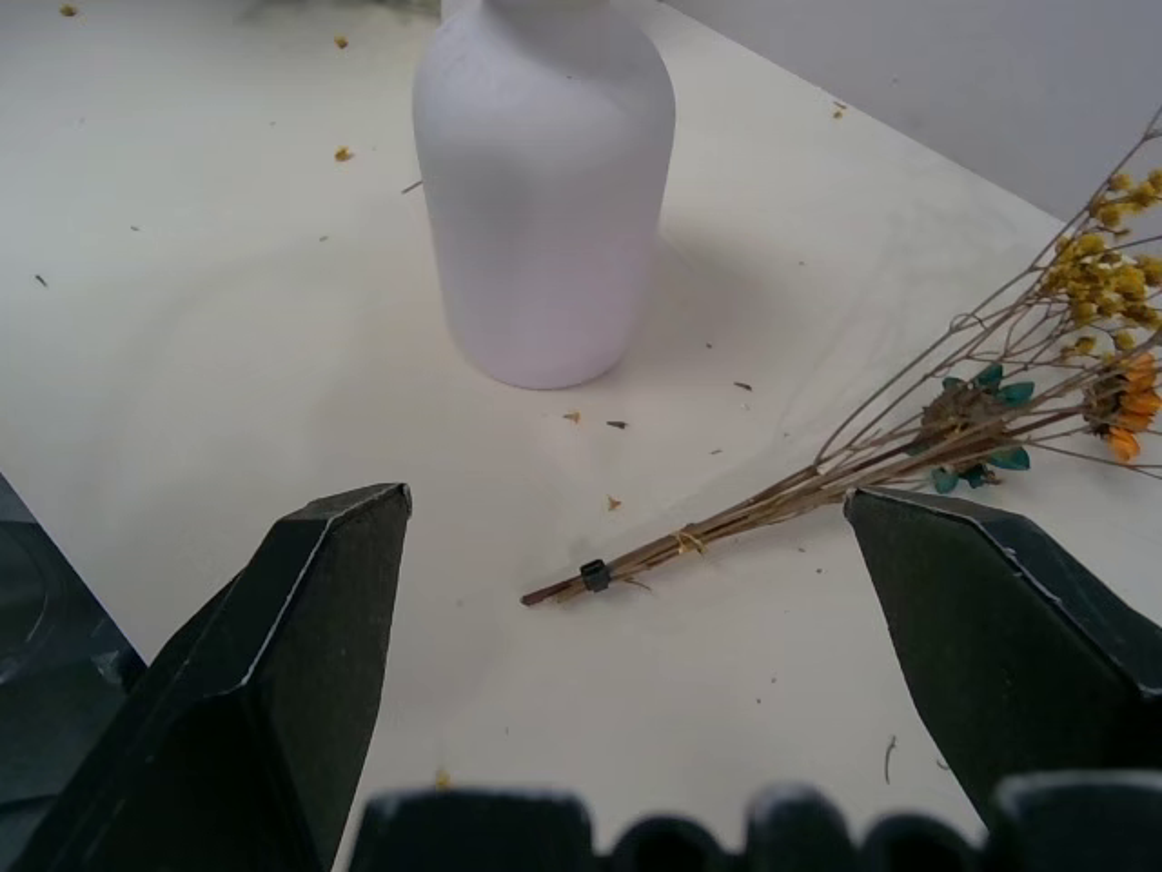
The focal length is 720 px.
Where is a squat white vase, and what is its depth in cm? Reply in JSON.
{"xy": [541, 108], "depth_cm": 18.0}
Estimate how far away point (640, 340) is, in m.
0.288
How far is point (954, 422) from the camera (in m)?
0.246
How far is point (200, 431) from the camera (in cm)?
25.0
